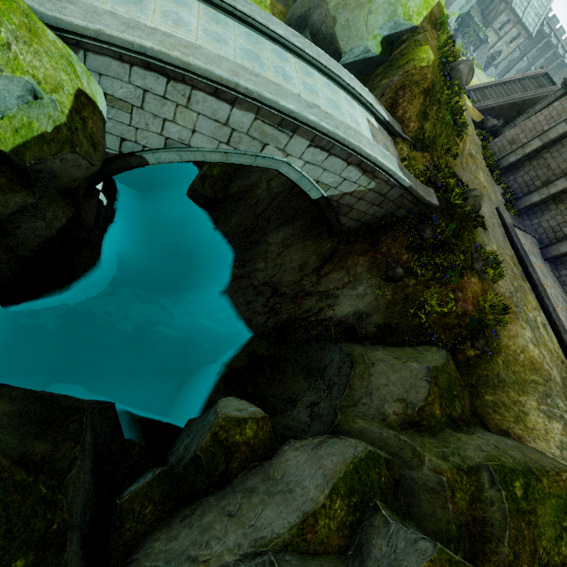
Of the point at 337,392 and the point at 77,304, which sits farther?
the point at 77,304

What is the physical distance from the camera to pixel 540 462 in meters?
6.78

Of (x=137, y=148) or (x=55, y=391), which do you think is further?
(x=55, y=391)

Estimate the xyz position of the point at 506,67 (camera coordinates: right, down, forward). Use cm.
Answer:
(4612, -4466, 5869)

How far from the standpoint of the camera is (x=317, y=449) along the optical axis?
655 centimetres

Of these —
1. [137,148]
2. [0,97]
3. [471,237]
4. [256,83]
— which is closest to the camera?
[0,97]

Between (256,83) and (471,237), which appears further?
(471,237)

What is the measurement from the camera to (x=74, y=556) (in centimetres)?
519

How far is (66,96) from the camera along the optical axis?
16.3ft

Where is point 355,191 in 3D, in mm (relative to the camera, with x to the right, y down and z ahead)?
(2400, -3047, 9422)

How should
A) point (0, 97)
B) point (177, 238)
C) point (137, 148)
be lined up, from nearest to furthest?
point (0, 97) < point (137, 148) < point (177, 238)

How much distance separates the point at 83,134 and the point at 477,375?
12573 mm

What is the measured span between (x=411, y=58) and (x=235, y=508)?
15774mm

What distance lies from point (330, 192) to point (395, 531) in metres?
8.56

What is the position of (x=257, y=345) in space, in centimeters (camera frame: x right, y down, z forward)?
(-115, 276, 1251)

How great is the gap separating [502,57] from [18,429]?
261ft

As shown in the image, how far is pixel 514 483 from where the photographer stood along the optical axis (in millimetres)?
5957

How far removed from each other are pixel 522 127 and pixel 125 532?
1007 inches

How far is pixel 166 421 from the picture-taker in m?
10.2

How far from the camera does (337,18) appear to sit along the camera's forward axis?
1067 centimetres

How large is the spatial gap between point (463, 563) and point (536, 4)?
7699cm

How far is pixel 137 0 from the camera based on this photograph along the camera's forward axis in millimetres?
6137

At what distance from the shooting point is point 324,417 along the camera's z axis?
331 inches
